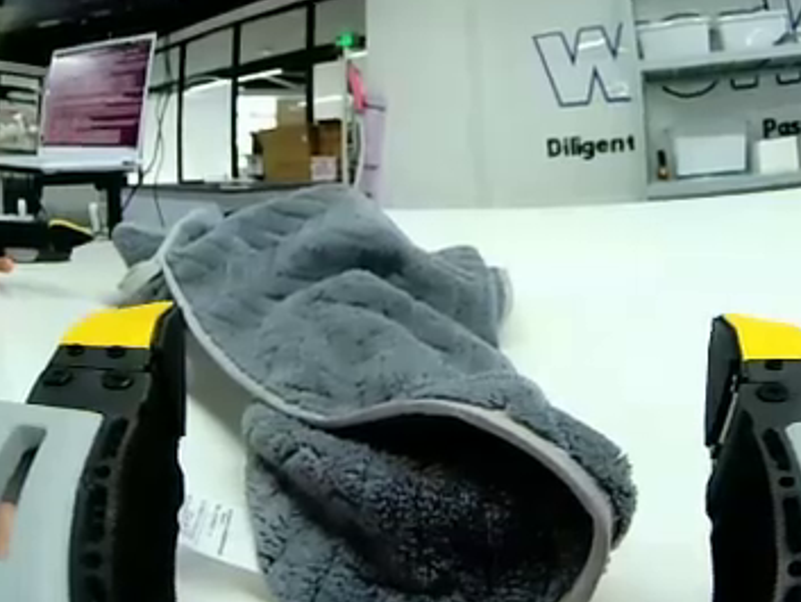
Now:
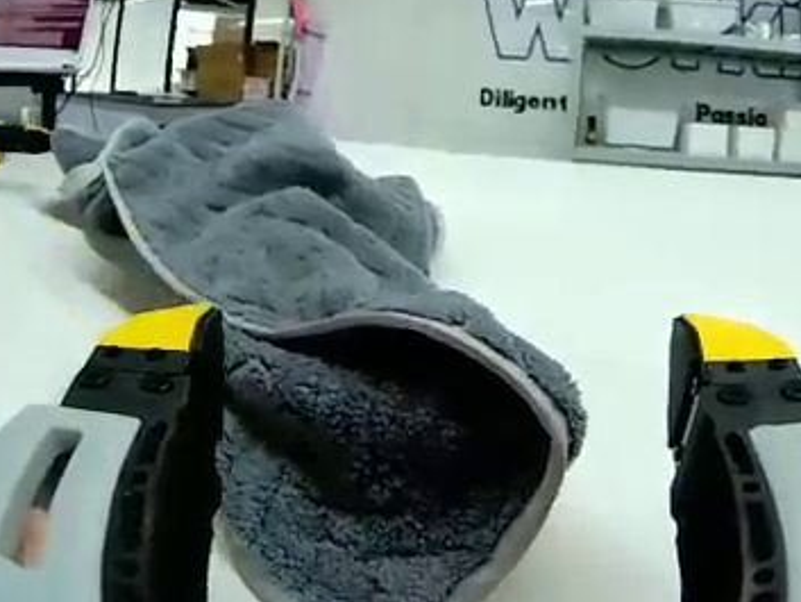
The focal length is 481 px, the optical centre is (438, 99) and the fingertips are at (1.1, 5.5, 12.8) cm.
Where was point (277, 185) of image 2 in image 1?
[336, 269]
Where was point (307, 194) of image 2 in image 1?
[366, 276]
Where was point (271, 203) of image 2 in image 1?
[330, 288]
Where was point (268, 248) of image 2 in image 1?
[329, 335]
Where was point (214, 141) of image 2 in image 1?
[269, 232]
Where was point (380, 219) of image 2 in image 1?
[441, 294]
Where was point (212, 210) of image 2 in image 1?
[271, 299]
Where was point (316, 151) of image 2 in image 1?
[372, 234]
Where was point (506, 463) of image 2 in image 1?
[550, 543]
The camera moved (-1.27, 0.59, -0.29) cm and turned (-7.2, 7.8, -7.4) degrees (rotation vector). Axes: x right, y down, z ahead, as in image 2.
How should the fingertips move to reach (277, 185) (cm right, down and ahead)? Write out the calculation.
Same point in image 1: (336, 269)
Lens distortion: small
Corrected for the turn = (336, 269) rotated by (7.2, -7.8, 7.4) degrees = (252, 191)
Parallax in x = 252 - 277 = -25 px
Pixels from centre = 252 - 438 = -186 px
Depth = (focal length × move right - pixels from centre × move ahead) / parallax = (481 × (-1.27) - (-186) × (-0.29)) / (-25) = (-610.87 - 53.94) / (-25) = -664.81 / (-25) = 26.6 cm
Right of the camera ≈ -9.3 cm
Down from the camera ≈ 5.0 cm
From the fingertips = (right, down, depth) - fingertips = (-9.3, 5.0, 26.6) - (1.1, 5.5, 12.8) = (-10.4, -0.5, 13.8) cm
Would closing now pinch that exact spot? no
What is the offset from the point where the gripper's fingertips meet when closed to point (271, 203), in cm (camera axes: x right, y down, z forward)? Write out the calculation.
Same point in image 1: (330, 288)
Lens distortion: significant, but it mostly cancels in the depth
Corrected for the turn = (330, 288) rotated by (7.2, -7.8, 7.4) degrees = (244, 208)
Parallax in x = 244 - 271 = -27 px
Pixels from centre = 244 - 438 = -194 px
Depth = (focal length × move right - pixels from centre × move ahead) / parallax = (481 × (-1.27) - (-194) × (-0.29)) / (-27) = (-610.87 - 56.26) / (-27) = -667.13 / (-27) = 24.7 cm
Right of the camera ≈ -9.1 cm
Down from the camera ≈ 5.7 cm
From the fingertips = (right, down, depth) - fingertips = (-9.1, 5.7, 24.7) - (1.1, 5.5, 12.8) = (-10.2, 0.2, 11.9) cm
Would closing now pinch that exact spot? no
